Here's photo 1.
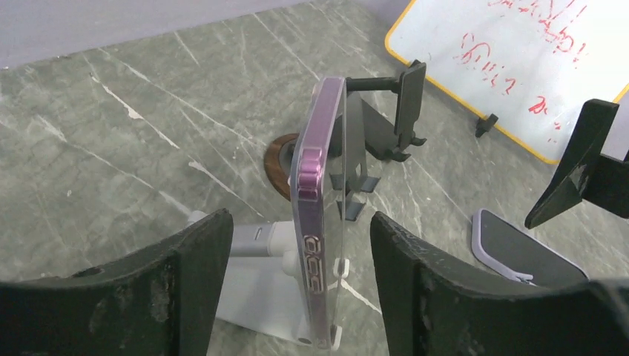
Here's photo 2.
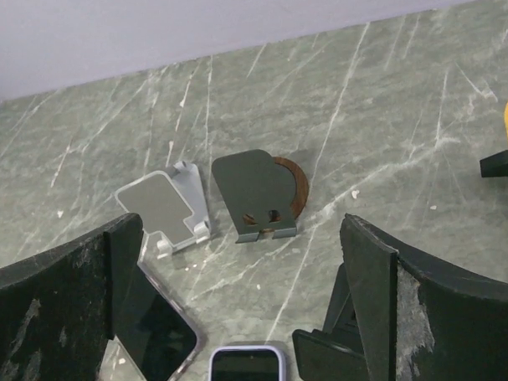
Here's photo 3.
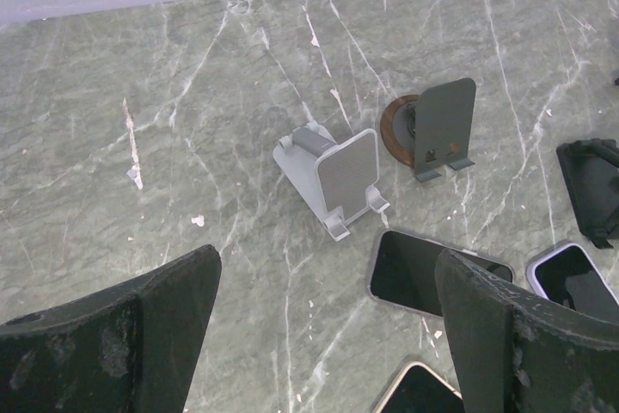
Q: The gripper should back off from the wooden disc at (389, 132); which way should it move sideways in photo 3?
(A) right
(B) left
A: (B) left
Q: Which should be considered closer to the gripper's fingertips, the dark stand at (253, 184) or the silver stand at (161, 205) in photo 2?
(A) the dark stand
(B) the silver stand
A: (A) the dark stand
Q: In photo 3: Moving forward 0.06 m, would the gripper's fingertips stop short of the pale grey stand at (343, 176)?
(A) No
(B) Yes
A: (B) Yes
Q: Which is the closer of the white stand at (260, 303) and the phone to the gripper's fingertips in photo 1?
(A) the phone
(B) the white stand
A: (A) the phone
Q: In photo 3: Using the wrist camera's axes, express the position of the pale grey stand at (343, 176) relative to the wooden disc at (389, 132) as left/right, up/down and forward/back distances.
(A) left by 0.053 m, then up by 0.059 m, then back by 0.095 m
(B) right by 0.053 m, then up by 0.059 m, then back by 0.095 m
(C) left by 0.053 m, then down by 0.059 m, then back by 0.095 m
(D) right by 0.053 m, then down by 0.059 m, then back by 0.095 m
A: (C) left by 0.053 m, then down by 0.059 m, then back by 0.095 m
